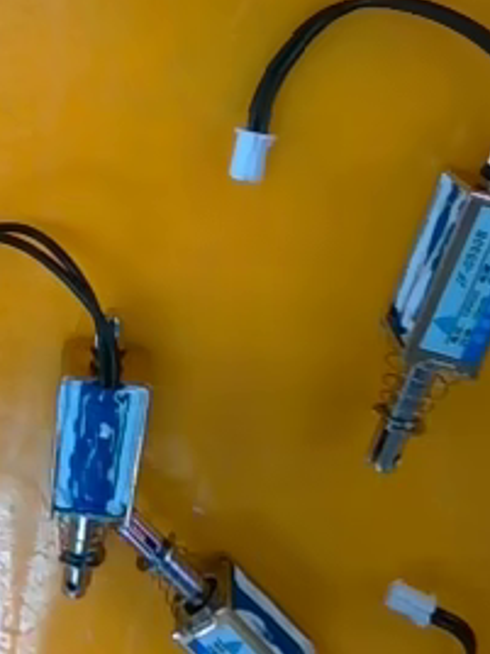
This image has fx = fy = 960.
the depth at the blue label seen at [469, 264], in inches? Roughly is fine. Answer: From the viewpoint of this photo, the blue label seen at [469, 264] is 6 in away.
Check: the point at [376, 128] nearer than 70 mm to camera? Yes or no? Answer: no
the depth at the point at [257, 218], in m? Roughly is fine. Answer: In camera coordinates, the point at [257, 218] has a depth of 0.16 m.
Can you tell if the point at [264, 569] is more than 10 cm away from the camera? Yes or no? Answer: yes
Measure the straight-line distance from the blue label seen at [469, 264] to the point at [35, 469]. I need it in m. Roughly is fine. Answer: The vector from the blue label seen at [469, 264] to the point at [35, 469] has a length of 0.09 m.
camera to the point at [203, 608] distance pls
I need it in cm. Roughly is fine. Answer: In camera coordinates, the point at [203, 608] has a depth of 18 cm.
